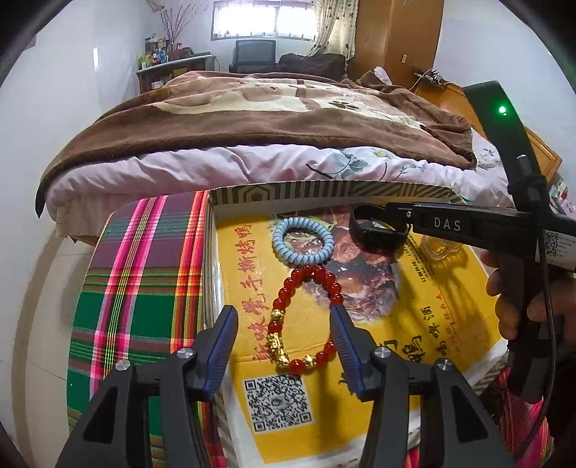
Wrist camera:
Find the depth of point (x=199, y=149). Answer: ~39.7 centimeters
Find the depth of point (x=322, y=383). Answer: ~12.5 centimeters
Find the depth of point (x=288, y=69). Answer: ~157.6 centimeters
